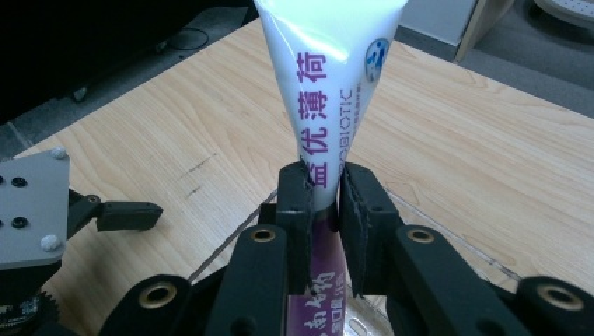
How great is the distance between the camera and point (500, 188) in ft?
0.812

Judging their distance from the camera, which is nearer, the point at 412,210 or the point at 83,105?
the point at 412,210

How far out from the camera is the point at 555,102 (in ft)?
3.617

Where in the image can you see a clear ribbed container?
[360,322]

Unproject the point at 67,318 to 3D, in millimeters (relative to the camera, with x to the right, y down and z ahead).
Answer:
(-156, 103, 206)

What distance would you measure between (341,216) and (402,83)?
275 mm

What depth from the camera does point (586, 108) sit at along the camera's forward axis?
108.0cm

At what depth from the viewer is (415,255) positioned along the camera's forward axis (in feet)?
0.206

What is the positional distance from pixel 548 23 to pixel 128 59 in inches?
74.72

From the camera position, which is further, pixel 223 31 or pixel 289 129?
pixel 223 31

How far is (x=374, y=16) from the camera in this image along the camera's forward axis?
2.89 inches

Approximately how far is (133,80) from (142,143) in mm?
1236

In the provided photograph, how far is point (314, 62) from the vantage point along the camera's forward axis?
0.250 ft

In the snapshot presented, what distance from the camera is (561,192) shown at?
243 millimetres

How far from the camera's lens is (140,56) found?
4.713 ft

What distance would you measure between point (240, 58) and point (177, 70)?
0.077 m

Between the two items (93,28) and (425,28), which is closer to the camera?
(93,28)

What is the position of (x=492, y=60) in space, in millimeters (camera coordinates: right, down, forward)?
(818, -447, 1261)
